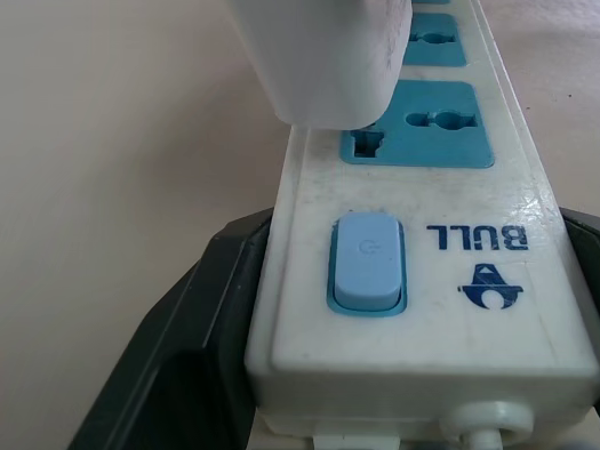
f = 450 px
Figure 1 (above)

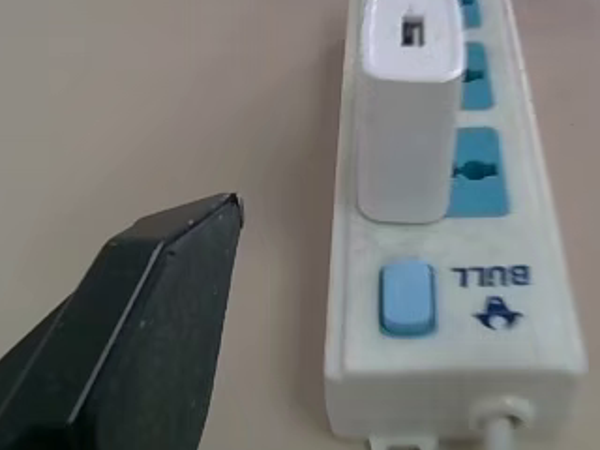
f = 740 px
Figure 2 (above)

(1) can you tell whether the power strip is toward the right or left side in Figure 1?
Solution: right
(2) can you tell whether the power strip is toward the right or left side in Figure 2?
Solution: right
